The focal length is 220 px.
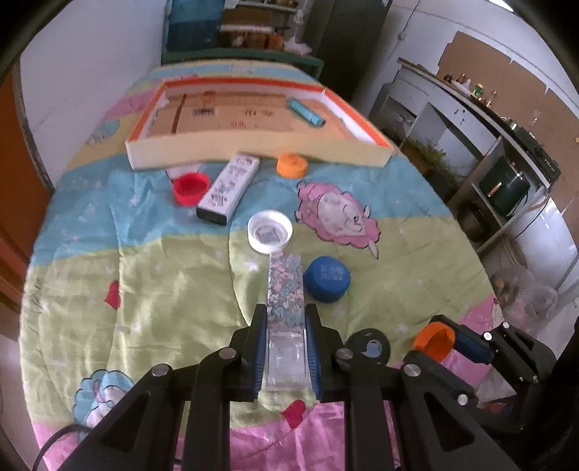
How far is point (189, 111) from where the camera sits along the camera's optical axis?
23.3 cm

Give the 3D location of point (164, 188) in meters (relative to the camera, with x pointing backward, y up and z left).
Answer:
(-0.161, 0.055, 0.102)

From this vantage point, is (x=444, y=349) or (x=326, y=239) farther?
(x=326, y=239)

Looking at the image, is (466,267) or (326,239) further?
(466,267)

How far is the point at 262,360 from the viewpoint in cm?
8.6

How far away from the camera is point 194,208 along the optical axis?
158mm

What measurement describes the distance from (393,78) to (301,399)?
244.7 cm

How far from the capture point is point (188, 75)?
36.3 centimetres

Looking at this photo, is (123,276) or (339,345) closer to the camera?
(339,345)

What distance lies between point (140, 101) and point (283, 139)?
30.3 centimetres

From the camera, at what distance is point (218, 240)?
0.490 ft

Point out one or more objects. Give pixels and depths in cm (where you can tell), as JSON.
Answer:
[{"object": "potted plant", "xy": [431, 156], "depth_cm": 108.5}, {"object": "counter", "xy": [470, 105]}, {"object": "dark-green appliance", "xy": [505, 185]}]

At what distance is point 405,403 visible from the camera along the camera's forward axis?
0.05 metres

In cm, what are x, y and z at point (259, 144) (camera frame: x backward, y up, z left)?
(-19.0, 10.3, 2.5)

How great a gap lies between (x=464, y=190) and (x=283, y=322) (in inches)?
52.36

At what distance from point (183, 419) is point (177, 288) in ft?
0.26

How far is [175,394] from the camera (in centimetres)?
6.3

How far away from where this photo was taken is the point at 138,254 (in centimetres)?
12.7
